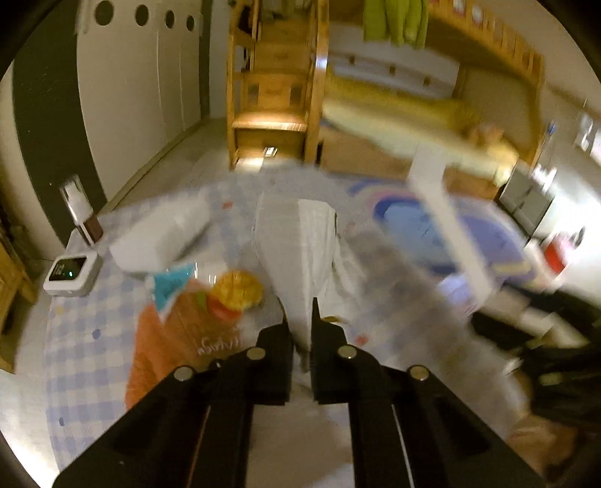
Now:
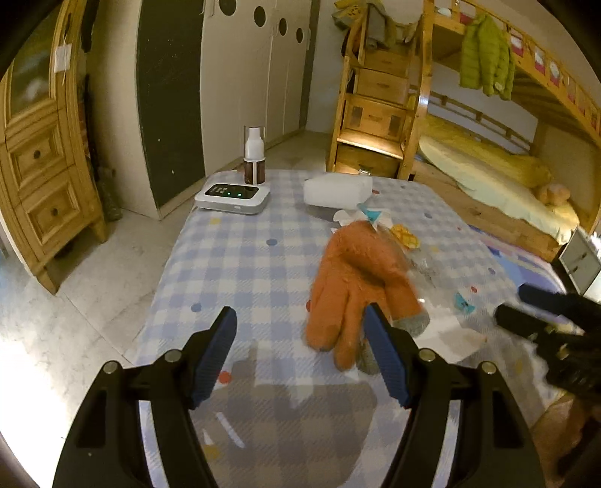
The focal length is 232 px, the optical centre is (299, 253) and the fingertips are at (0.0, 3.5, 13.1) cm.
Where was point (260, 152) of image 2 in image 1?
[85, 208]
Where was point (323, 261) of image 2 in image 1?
[134, 358]
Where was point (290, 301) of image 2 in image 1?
[113, 413]
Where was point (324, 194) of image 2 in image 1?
[131, 256]
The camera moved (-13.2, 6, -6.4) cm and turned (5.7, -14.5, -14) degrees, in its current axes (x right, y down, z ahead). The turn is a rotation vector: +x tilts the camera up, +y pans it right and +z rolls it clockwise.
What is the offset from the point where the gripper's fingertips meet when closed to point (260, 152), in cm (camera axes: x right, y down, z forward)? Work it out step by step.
Same point in image 1: (85, 208)
Lens distortion: too large to triangulate
Depth: about 31.3 cm
Right of the camera: about -5.7 cm
Down from the camera: about -14.9 cm
Offset = (right, down, depth) - fingertips = (-5.7, -14.9, 31.3) - (0.0, 3.5, 13.1) = (-5.7, -18.4, 18.2) cm
Between the fingers? no
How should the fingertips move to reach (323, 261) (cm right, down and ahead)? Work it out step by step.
Same point in image 1: (134, 358)
Lens distortion: too large to triangulate
Depth: about 21.5 cm
Right of the camera = (x - centre x) * depth / focal length = (323 - 299) * 21.5 / 232 = 2.2 cm
Down from the camera = (y - centre y) * depth / focal length = (261 - 253) * 21.5 / 232 = 0.7 cm
Offset = (right, down, depth) - fingertips = (2.2, 0.7, 21.5) - (0.0, 3.5, 13.1) = (2.2, -2.8, 8.4) cm
Between the fingers? no
